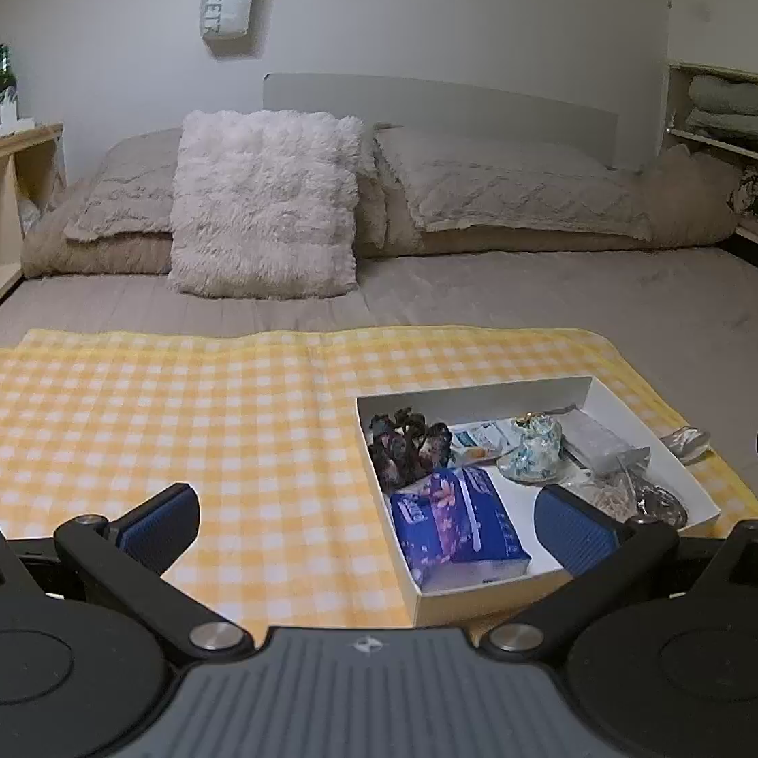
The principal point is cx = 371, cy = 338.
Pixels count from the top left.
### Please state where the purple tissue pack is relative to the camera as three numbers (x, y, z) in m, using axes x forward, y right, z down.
(0.376, 0.069, 0.127)

